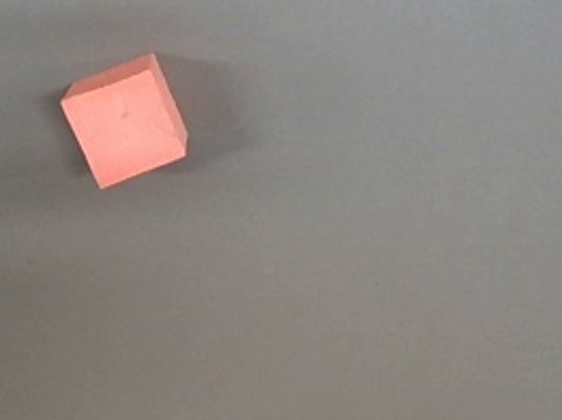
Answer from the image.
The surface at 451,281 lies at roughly 627 mm from the camera.
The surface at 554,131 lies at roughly 593 mm from the camera.
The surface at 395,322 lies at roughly 636 mm from the camera.
